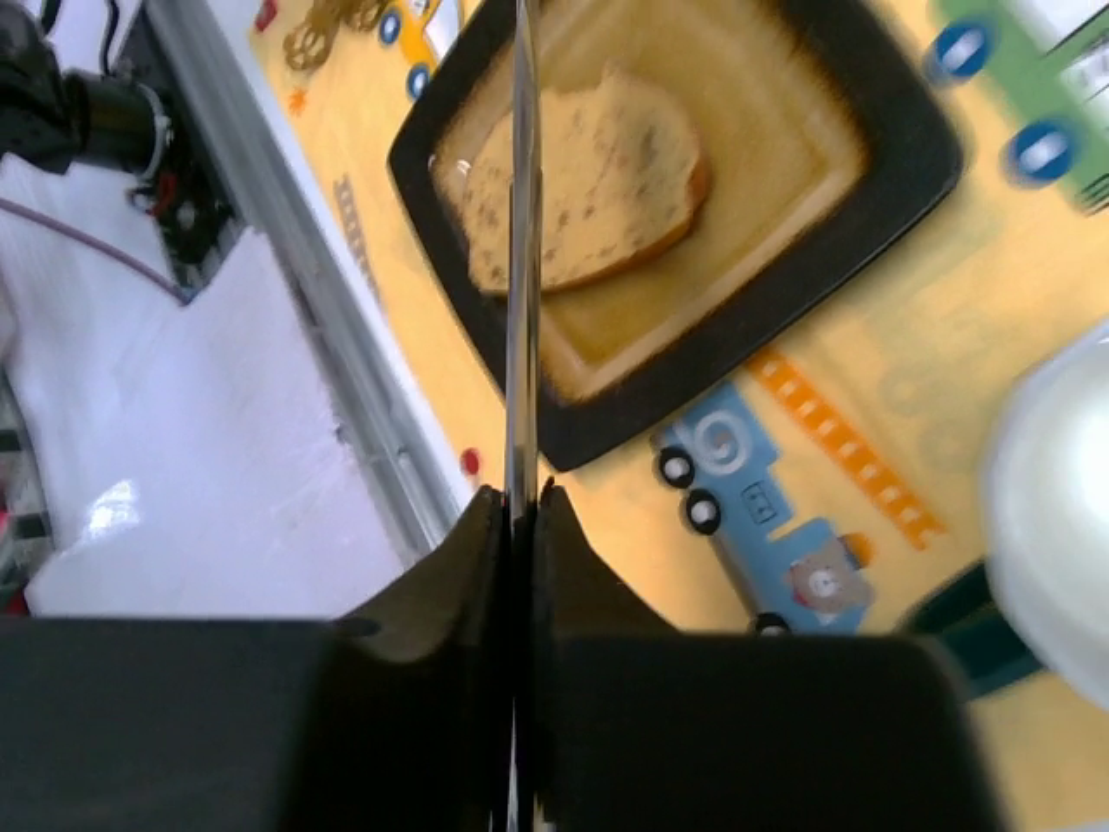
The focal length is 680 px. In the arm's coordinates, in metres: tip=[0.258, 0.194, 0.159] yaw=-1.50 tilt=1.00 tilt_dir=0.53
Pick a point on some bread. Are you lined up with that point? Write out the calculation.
Bread: at (626, 165)
Going straight down, the gripper lands at: (745, 459)
Gap right in the image ≈ -0.037 m
Gap up in the image ≈ 0.113 m
Image right, in the arm's axes = (cos(yaw), sin(yaw)) = (cos(-1.50), sin(-1.50)) = (0.071, -0.997)
Image up, in the arm's axes = (-sin(yaw), cos(yaw)) = (0.997, 0.071)
Move = gap right · image right + gap up · image up = -0.037 · (0.071, -0.997) + 0.113 · (0.997, 0.071) = (0.110, 0.045) m
Goal = tip + move = (0.258, 0.194) + (0.110, 0.045) = (0.368, 0.239) m
Distance to move = √(0.110² + 0.045²) = 0.119 m
Lined up (within 0.02 m)? 0.119 ≥ 0.02, so no
